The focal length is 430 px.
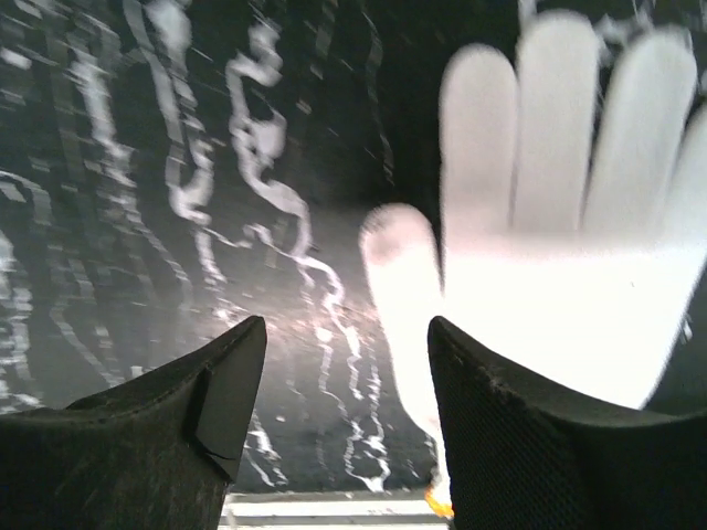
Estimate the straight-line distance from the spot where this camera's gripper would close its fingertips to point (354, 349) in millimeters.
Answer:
74

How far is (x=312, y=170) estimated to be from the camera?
0.195 meters

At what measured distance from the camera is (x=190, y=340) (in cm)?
23.4

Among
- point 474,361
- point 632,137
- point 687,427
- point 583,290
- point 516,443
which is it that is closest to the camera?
point 687,427

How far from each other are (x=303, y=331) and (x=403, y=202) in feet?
0.272

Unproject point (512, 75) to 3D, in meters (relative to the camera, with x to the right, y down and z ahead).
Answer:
(0.060, -0.074, 0.165)

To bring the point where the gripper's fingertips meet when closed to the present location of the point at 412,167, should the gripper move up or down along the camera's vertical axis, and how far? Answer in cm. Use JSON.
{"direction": "up", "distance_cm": 6.4}

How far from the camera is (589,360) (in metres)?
0.198

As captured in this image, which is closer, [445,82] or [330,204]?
[445,82]

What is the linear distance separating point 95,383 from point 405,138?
225mm

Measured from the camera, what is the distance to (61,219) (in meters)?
0.222

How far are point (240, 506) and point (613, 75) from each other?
0.977 ft

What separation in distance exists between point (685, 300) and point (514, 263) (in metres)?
0.074

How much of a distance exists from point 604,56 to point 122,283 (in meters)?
0.245

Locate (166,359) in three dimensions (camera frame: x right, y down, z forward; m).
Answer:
(-0.105, 0.050, 0.240)

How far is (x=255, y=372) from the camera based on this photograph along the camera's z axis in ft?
0.443

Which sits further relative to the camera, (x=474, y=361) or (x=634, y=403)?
(x=634, y=403)

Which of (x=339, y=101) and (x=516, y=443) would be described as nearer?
(x=516, y=443)

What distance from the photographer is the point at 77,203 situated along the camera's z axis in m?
0.218

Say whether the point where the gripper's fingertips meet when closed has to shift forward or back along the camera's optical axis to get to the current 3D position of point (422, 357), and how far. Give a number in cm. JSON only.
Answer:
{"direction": "forward", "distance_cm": 5.4}

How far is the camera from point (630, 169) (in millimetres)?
169

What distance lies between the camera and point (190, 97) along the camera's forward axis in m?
0.193

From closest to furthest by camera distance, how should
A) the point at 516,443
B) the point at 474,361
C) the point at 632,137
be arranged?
the point at 516,443 < the point at 474,361 < the point at 632,137

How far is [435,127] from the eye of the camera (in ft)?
0.594

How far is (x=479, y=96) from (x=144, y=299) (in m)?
0.192

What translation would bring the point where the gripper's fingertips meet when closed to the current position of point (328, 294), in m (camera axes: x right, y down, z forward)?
(-0.010, -0.008, 0.063)

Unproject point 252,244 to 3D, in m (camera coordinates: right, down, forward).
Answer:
(-0.049, -0.012, 0.210)
